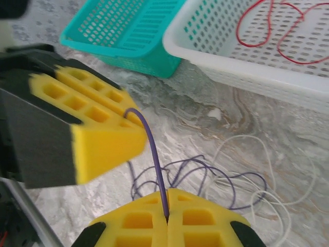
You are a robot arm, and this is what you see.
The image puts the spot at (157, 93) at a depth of 0.368 m.
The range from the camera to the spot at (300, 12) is 0.307 m.
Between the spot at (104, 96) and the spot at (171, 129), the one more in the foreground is the spot at (104, 96).
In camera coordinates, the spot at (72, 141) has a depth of 0.088 m.
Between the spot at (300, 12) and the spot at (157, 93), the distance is 0.259 m.
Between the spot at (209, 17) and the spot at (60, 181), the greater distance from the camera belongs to the spot at (209, 17).
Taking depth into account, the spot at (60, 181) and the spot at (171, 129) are 0.232 m apart.
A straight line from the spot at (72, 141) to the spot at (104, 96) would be 0.035 m long.
